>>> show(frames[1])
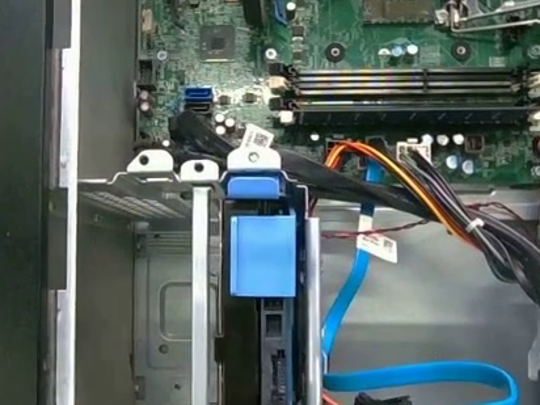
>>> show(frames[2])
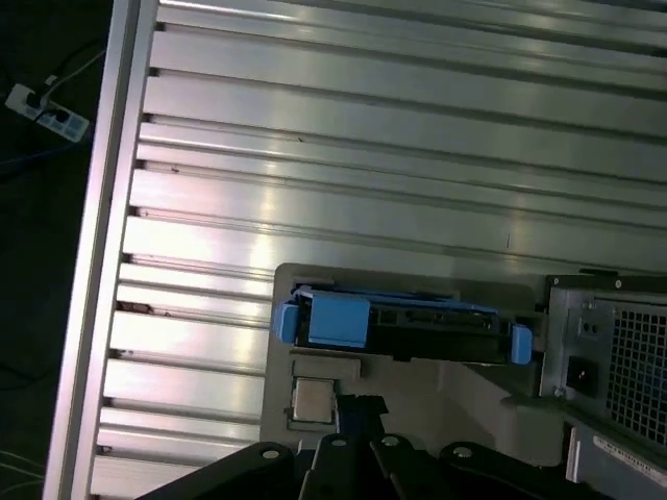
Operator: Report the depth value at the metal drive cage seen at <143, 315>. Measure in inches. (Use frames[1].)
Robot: Around 12 inches.
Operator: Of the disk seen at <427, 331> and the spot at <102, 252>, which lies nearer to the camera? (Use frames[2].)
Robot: The disk seen at <427, 331>.
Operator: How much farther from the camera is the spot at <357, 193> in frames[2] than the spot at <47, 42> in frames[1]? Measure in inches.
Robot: 8 inches.
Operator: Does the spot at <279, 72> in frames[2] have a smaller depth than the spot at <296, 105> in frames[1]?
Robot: No.
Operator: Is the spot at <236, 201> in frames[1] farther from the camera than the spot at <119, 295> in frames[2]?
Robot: No.
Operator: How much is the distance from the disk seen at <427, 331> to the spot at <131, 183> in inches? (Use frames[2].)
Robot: Around 11 inches.
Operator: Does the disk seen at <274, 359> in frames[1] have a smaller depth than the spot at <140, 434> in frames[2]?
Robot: Yes.
